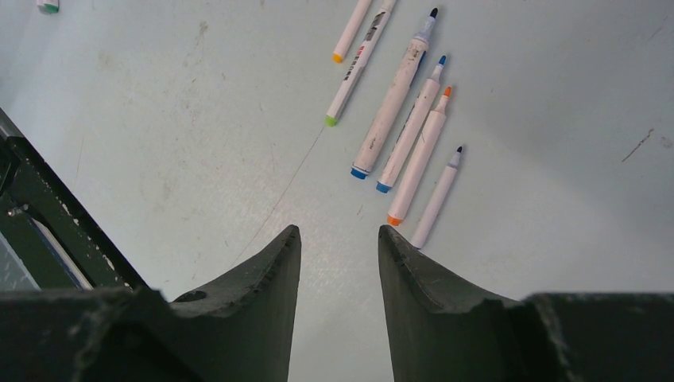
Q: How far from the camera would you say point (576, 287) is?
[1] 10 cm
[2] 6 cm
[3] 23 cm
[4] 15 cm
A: [3] 23 cm
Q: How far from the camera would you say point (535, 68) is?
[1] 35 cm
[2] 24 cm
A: [2] 24 cm
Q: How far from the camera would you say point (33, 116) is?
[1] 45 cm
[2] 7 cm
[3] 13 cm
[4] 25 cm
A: [1] 45 cm
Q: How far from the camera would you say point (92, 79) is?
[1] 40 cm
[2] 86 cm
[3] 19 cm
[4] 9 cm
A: [1] 40 cm
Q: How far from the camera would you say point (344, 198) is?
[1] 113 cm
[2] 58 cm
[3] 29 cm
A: [3] 29 cm
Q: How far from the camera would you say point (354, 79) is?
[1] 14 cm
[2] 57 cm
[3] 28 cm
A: [3] 28 cm
